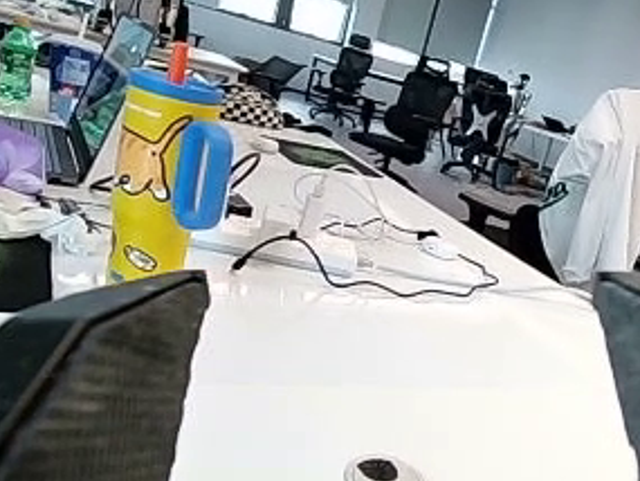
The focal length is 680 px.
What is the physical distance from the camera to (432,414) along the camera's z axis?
1.871 ft

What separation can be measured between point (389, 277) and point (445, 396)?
314 mm

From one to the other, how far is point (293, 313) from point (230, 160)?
7.25 inches

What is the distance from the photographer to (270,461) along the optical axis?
46.1 centimetres

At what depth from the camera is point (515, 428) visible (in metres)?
0.579

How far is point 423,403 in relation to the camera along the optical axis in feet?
1.916

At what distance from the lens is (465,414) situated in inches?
22.97

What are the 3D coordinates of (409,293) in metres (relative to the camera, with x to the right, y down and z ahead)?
(0.116, 0.068, 0.861)

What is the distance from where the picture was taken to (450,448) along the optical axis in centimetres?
52.4

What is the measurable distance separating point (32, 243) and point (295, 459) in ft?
1.375

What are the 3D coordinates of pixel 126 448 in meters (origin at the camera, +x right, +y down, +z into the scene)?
(-0.022, 0.023, 0.079)

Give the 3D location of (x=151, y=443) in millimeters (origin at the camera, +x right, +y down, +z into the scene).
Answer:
(-20, 25, 85)

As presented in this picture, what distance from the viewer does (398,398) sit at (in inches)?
23.00

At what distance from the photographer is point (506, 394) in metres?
0.641

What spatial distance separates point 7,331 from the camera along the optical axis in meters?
0.075
